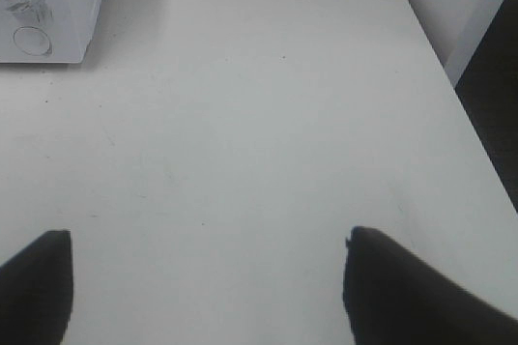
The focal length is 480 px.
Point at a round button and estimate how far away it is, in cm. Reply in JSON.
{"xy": [32, 40], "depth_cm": 49.1}
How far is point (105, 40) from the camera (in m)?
0.568
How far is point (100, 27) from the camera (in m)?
0.583
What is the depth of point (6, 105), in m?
0.493
